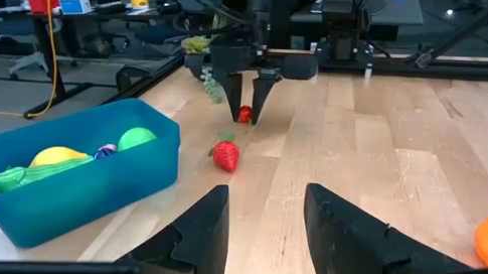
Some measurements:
**Question:** Tell me the sideways offset of the blue tupperware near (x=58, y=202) relative to the end effector.
**Answer:** 6.5 inches to the left.

**Question:** In which lateral direction, left or right, does the red strawberry near (x=225, y=149) sit relative to the gripper?
**Answer:** Left.

**Question:** How far ahead of the fingertips, along the approach axis, is the small red fruit near (x=246, y=110)?
**Answer:** Around 15.0 inches.

**Question:** Forward distance along the approach axis, fingertips to the red strawberry near (x=225, y=149)?
**Answer:** Around 10.2 inches.

**Question:** To center the gripper's aim on the blue tupperware, which vertical direction in the camera picture?
**Answer:** Down.

